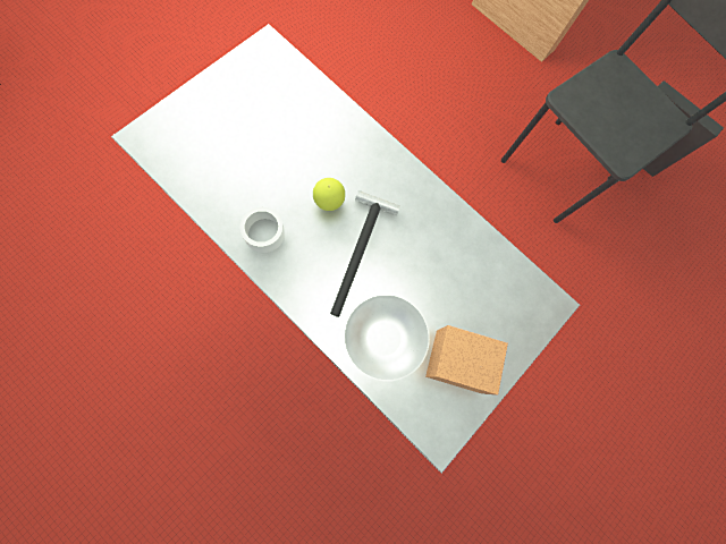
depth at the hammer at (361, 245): 975 mm
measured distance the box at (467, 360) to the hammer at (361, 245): 353 mm
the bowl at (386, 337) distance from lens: 946 mm
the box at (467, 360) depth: 854 mm
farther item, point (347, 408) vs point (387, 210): point (347, 408)
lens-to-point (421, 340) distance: 928 mm
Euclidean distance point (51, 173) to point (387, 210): 1650 mm
